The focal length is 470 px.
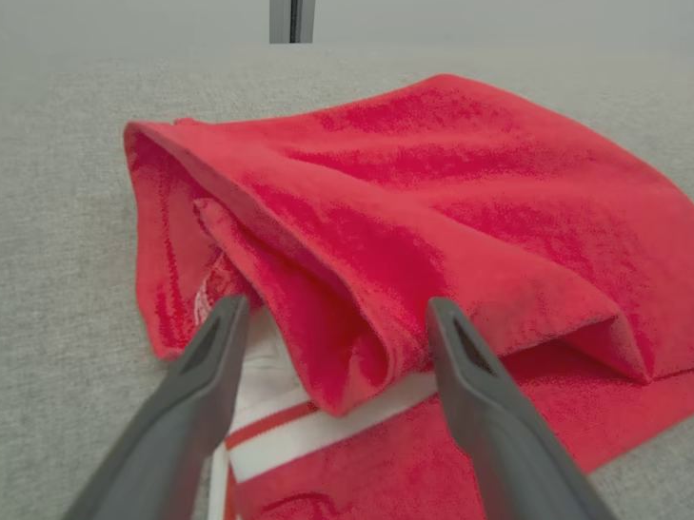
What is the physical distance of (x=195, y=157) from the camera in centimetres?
15.0

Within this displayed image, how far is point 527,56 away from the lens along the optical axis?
0.416 meters

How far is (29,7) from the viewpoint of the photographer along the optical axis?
21.71 inches

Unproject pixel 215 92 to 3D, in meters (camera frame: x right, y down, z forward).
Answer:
(-0.078, -0.100, 0.285)

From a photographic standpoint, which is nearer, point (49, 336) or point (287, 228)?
point (287, 228)

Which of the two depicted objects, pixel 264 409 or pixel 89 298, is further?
pixel 89 298

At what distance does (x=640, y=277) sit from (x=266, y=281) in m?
0.133

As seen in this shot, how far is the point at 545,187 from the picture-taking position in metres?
0.177

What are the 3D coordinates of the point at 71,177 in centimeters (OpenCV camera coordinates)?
(-12.1, -3.7, 20.8)

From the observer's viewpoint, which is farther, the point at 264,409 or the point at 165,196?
the point at 165,196

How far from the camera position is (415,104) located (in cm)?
19.4

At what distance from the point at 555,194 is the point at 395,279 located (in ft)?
0.278

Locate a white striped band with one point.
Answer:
[314, 426]

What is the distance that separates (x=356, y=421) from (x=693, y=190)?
25.8 centimetres

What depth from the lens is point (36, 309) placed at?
0.158 meters

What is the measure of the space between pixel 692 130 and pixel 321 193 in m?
0.331

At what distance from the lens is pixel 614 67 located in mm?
426

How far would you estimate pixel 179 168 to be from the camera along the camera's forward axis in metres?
0.176
